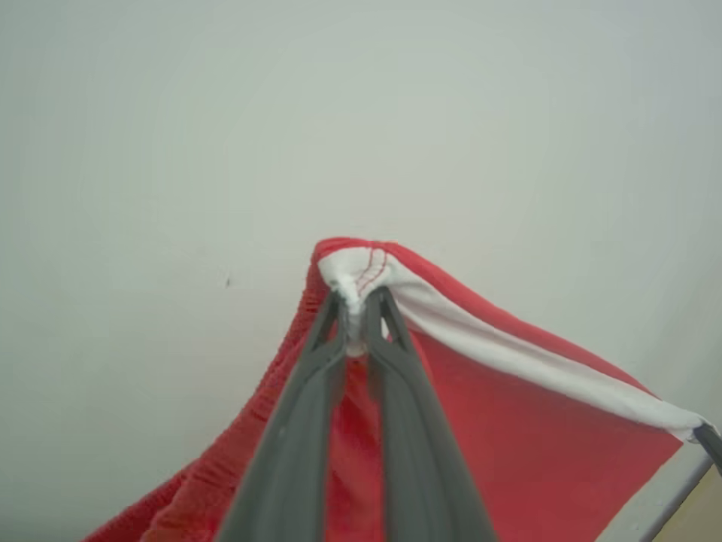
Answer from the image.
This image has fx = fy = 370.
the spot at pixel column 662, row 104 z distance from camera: 0.506 meters.
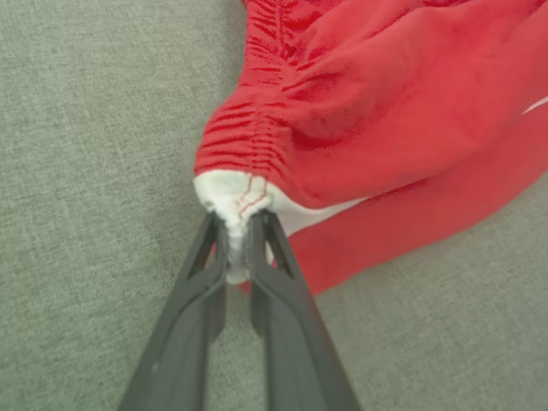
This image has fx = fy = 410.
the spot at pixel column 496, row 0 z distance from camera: 0.209 meters.
